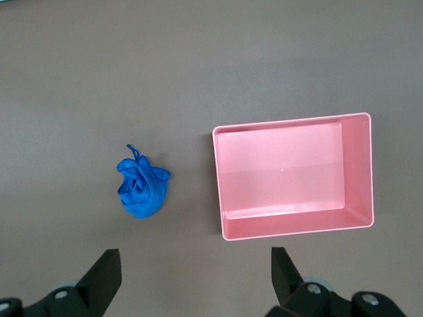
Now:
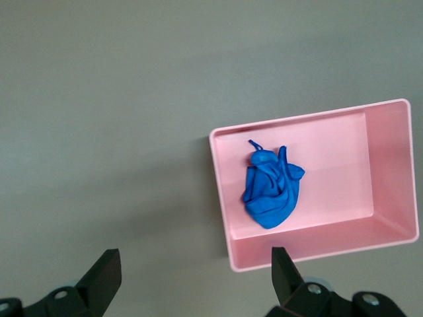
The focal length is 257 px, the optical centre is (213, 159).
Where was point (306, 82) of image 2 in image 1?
[294, 94]
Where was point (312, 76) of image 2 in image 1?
[299, 89]
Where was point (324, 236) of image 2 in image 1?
[301, 220]
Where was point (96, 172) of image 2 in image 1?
[119, 157]
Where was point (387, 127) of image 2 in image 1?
[356, 134]
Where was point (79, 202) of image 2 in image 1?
[103, 180]
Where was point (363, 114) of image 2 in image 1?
[340, 123]
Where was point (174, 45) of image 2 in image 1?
[189, 58]
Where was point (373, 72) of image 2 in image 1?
[349, 89]
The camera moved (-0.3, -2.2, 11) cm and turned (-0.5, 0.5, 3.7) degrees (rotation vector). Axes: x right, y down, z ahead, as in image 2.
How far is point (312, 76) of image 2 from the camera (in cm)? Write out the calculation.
Same point in image 1: (299, 89)
Lens distortion: small
With the camera's turn undone = (299, 89) rotated by (0.5, -0.5, -3.7) degrees = (292, 81)
Disparity in x = 292 - 312 = -20 px
Pixels from centre = 292 - 213 = 79 px
Depth = (focal length * move right - pixels from centre * move ahead) / disparity = (257 * (-0.3) - 79 * 11) / (-20) = (-77.1 - 869) / (-20) = -946.1 / (-20) = 47.3 cm
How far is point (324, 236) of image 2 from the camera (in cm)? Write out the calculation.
Same point in image 1: (301, 220)
Lens distortion: small
With the camera's turn undone = (301, 220) rotated by (0.5, -0.5, -3.7) degrees = (302, 212)
Disparity in y = 212 - 236 = -24 px
Pixels from centre = 212 - 159 = 53 px
Depth = (focal length * move down - pixels from centre * move ahead) / disparity = (257 * (-2.2) - 53 * 11) / (-24) = (-565.4 - 583) / (-24) = -1148.4 / (-24) = 47.9 cm
